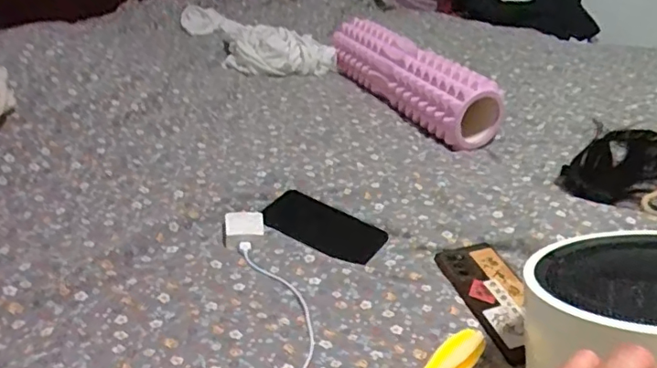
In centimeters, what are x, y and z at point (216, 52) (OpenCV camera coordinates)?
(-24.6, -29.0, 123.4)

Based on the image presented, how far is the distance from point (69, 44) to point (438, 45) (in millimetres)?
840

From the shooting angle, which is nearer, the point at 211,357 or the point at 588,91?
the point at 211,357

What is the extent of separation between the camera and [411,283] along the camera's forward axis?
0.597 metres

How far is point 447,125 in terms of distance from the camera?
0.907 meters

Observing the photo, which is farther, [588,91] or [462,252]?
[588,91]

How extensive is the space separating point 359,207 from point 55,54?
0.568 m

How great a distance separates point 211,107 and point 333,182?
323mm

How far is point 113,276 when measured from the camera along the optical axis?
598 millimetres

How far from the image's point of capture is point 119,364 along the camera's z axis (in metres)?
0.484

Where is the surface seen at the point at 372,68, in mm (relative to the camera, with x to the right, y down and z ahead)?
(88, -229, 1093)

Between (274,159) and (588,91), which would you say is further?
(588,91)

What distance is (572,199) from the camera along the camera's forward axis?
27.56 inches

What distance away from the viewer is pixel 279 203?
0.736 metres

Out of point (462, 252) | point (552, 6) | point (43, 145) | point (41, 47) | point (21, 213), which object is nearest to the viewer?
point (462, 252)

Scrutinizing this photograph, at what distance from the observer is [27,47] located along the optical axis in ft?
2.915

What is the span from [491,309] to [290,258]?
231mm

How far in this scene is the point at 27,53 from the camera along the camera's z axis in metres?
0.882

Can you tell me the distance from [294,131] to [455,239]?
366 millimetres

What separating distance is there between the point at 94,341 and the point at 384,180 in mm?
418

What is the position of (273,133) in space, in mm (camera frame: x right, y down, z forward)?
(-91, -83, 914)

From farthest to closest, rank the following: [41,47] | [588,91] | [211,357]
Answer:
[588,91] > [41,47] > [211,357]

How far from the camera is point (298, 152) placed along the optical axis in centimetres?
84.6
